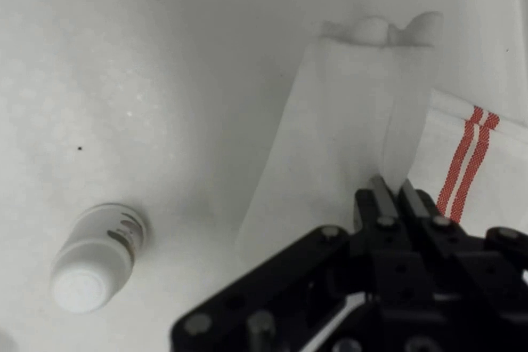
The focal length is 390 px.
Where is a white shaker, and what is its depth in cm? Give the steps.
Location: (104, 244)
Edge pixels: (66, 241), (129, 277)
Size in the image = √((129 − 66)² + (277 − 241)²) = 73 px
Actual size ≈ 3.8 cm
Depth = focal length × actual size ÷ size in the image = 390 × 3.8 ÷ 73 = 20.3 cm
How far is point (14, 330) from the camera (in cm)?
26.0
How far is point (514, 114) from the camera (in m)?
0.316
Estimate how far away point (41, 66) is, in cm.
23.5
